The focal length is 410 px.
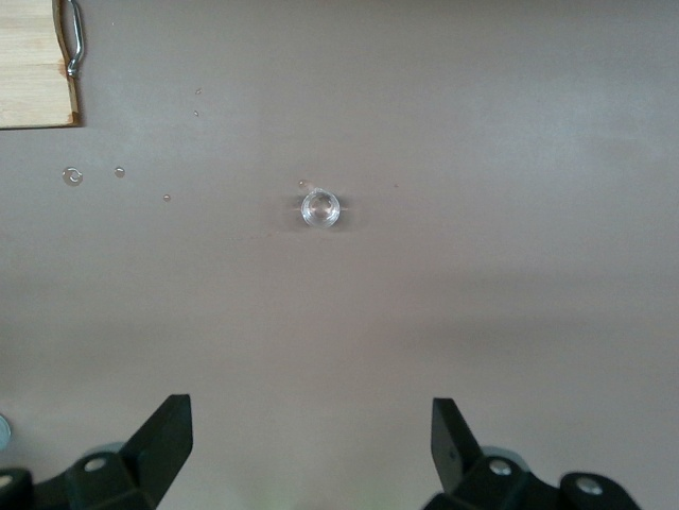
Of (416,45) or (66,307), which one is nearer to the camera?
(416,45)

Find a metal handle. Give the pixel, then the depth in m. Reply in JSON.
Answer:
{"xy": [79, 39], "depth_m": 0.527}

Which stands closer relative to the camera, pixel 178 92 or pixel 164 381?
pixel 178 92

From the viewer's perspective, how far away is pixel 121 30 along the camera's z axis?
1.738ft

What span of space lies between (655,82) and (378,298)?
490mm

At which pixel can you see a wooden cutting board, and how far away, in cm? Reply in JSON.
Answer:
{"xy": [32, 74], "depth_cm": 52.0}

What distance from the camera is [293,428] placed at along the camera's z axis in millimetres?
643

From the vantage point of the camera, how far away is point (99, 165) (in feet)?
1.836

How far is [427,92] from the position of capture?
558 millimetres

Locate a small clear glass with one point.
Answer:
(320,208)

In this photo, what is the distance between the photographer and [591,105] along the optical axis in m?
0.569

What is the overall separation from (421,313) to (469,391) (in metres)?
0.151

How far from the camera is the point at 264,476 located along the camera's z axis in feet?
2.155

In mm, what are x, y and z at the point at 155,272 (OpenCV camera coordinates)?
(-269, 23, 590)

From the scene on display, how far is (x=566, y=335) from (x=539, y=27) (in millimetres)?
446

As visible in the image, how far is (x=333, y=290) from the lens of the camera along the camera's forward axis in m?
0.605

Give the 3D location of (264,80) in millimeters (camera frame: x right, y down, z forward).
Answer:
(-104, -236, 548)

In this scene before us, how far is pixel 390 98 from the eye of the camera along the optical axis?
1.831 feet

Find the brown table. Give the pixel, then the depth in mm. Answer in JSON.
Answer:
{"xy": [509, 128], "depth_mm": 571}

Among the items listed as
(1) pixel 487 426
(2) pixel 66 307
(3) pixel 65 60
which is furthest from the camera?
(1) pixel 487 426

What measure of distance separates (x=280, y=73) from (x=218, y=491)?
0.645 meters
